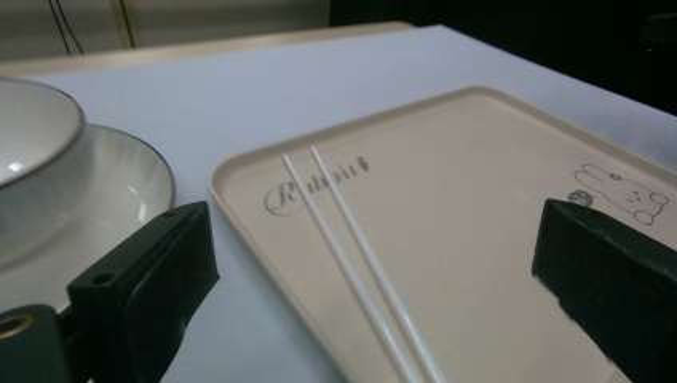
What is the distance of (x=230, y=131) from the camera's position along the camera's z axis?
0.308m

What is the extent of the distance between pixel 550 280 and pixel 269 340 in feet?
0.447

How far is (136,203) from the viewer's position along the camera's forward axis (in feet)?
0.710

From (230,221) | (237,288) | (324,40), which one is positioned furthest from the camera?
(324,40)

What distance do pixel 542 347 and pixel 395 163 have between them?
0.170 m

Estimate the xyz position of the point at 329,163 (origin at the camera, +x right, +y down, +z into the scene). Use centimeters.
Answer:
(-0.8, -2.4, 29.0)

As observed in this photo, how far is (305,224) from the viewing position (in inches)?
9.29

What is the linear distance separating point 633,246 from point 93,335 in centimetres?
10.1

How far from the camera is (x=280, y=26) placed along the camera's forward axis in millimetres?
1695

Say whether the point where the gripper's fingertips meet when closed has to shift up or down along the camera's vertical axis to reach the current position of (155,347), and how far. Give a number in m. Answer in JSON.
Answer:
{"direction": "down", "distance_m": 0.022}

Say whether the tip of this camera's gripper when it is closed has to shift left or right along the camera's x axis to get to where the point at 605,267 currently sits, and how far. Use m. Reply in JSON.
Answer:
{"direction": "right", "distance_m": 0.045}

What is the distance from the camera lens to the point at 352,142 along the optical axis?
1.042ft

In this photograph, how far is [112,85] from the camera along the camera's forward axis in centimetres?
33.8

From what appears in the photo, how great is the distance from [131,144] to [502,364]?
0.869ft

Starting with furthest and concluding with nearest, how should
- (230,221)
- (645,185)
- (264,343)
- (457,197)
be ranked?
(645,185) > (457,197) > (230,221) > (264,343)

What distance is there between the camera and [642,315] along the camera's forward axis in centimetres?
6.3

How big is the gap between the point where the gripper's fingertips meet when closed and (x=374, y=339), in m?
0.098

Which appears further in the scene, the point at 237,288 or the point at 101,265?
the point at 237,288

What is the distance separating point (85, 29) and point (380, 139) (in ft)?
4.703

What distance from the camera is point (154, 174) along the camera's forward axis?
0.731 ft

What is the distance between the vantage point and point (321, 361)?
0.560ft

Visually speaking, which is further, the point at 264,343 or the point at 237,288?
the point at 237,288

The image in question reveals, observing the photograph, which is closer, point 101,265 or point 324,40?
point 101,265

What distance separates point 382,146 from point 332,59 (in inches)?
8.05

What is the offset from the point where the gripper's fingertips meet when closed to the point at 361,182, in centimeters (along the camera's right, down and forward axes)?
(0.9, -1.5, 16.3)

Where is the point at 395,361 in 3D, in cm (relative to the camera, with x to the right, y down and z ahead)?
(2.8, 8.5, 17.3)

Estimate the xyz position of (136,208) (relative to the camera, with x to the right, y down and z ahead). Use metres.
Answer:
(-0.125, 0.010, 0.214)
